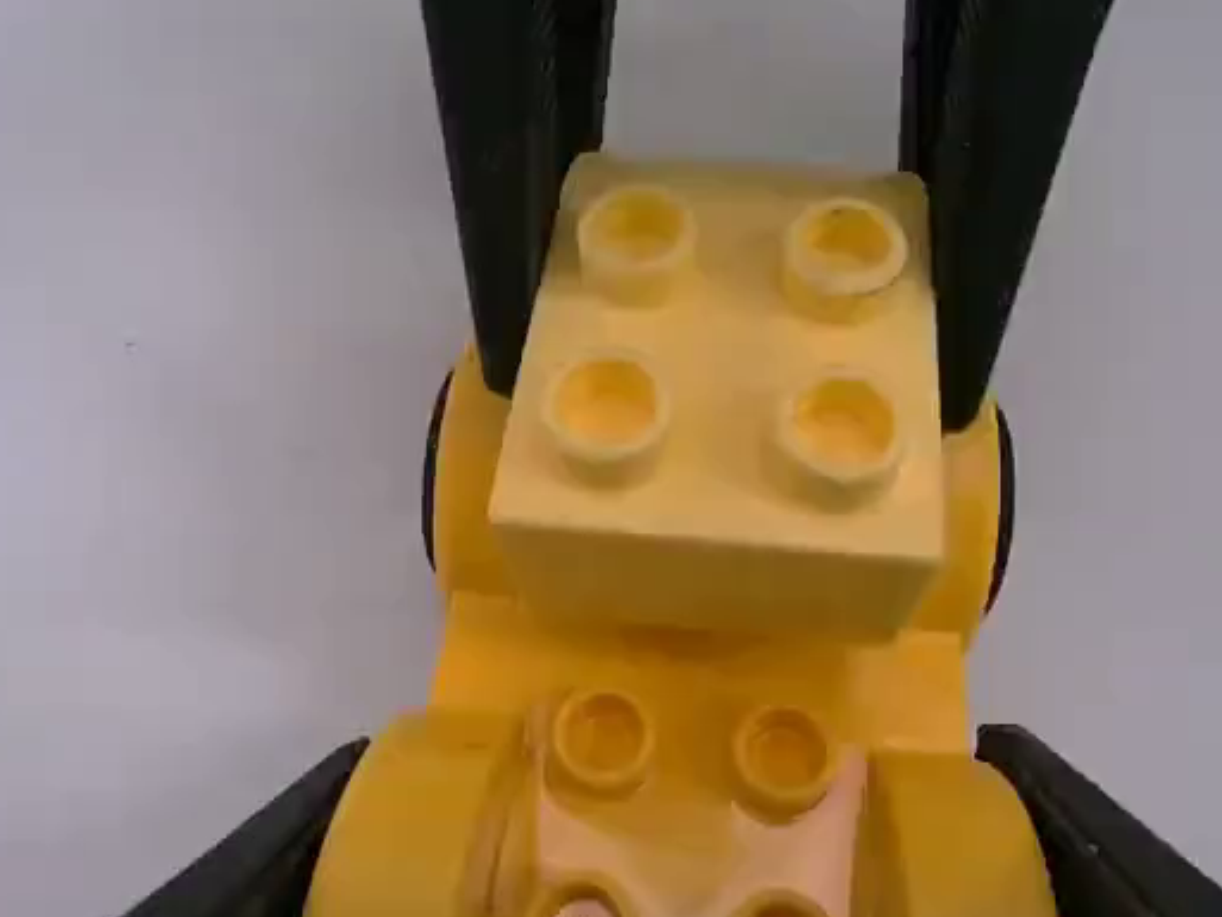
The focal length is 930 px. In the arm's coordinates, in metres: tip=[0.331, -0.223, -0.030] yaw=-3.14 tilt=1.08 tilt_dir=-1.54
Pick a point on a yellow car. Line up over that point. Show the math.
Yellow car: at (699, 672)
Spot straight below the gripper: (680, 784)
Gap right in the image ≈ 0.003 m
Gap up in the image ≈ 0.008 m
Image right, in the arm's axes = (cos(yaw), sin(yaw)) = (cos(-3.14), sin(-3.14)) = (-1.000, -0.002)
Image up, in the arm's axes = (-sin(yaw), cos(yaw)) = (0.002, -1.000)
Move = gap right × image right + gap up × image up = 0.003 × (-1.000, -0.002) + 0.008 × (0.002, -1.000) = (-0.003, -0.008) m
Goal = tip + move = (0.331, -0.223) + (-0.003, -0.008) = (0.328, -0.231) m
Distance to move = √((-0.003)² + (-0.008)²) = 0.009 m
Lined up before the move (within 0.02 m)? 0.009 < 0.02, so yes
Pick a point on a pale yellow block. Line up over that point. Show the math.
Pale yellow block: at (715, 513)
Spot straight below the gripper: (680, 784)
Gap right in the image ≈ 0.005 m
Gap up in the image ≈ 0.009 m
Image right, in the arm's axes = (cos(yaw), sin(yaw)) = (cos(-3.14), sin(-3.14)) = (-1.000, -0.002)
Image up, in the arm's axes = (-sin(yaw), cos(yaw)) = (0.002, -1.000)
Move = gap right × image right + gap up × image up = 0.005 × (-1.000, -0.002) + 0.009 × (0.002, -1.000) = (-0.005, -0.009) m
Goal = tip + move = (0.331, -0.223) + (-0.005, -0.009) = (0.326, -0.232) m
Distance to move = √((-0.005)² + (-0.009)²) = 0.010 m
Lined up before the move (within 0.02 m)? 0.010 < 0.02, so yes
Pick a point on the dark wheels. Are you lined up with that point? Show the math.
Dark wheels: at (1006, 515)
Spot straight below the gripper: (680, 784)
Gap right in the image ≈ 0.036 m
Gap up in the image ≈ 0.025 m
Image right, in the arm's axes = (cos(yaw), sin(yaw)) = (cos(-3.14), sin(-3.14)) = (-1.000, -0.002)
Image up, in the arm's axes = (-sin(yaw), cos(yaw)) = (0.002, -1.000)
Move = gap right × image right + gap up × image up = 0.036 × (-1.000, -0.002) + 0.025 × (0.002, -1.000) = (-0.036, -0.025) m
Goal = tip + move = (0.331, -0.223) + (-0.036, -0.025) = (0.295, -0.248) m
Distance to move = √((-0.036)² + (-0.025)²) = 0.044 m
Lined up (within 0.02 m)? 0.044 ≥ 0.02, so no
